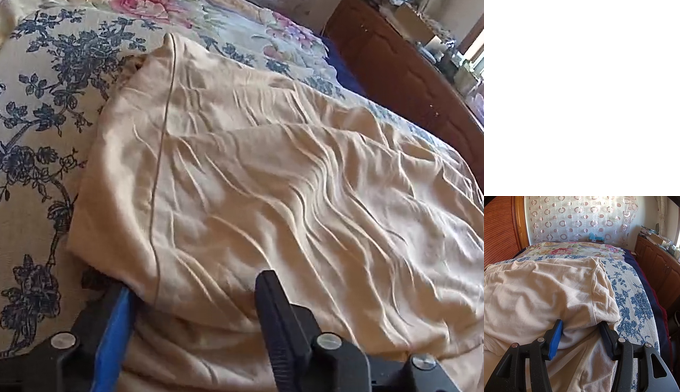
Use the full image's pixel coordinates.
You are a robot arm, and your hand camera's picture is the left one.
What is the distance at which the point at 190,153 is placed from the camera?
157 millimetres

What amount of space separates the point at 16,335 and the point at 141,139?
0.340 feet

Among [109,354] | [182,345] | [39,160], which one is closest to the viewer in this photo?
[109,354]

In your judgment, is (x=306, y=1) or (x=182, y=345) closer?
(x=182, y=345)

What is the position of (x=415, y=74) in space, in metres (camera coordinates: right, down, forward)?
(0.928, -0.628, 1.470)

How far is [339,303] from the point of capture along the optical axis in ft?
0.493

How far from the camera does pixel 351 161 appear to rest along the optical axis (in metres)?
0.218

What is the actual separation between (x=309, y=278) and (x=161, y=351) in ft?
0.241

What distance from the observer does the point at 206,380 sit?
107 mm

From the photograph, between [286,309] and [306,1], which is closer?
[286,309]

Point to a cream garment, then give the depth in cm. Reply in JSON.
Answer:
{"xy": [284, 171], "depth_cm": 17.5}

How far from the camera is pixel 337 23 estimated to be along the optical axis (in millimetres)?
1974

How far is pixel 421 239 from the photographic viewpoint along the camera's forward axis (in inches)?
8.82

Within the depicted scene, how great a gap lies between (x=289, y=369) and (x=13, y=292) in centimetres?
10.3

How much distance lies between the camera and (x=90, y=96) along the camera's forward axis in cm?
17.5

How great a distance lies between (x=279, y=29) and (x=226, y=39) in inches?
14.84

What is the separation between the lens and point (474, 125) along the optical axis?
1193 mm

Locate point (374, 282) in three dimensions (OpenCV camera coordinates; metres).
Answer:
(0.074, 0.047, 0.166)
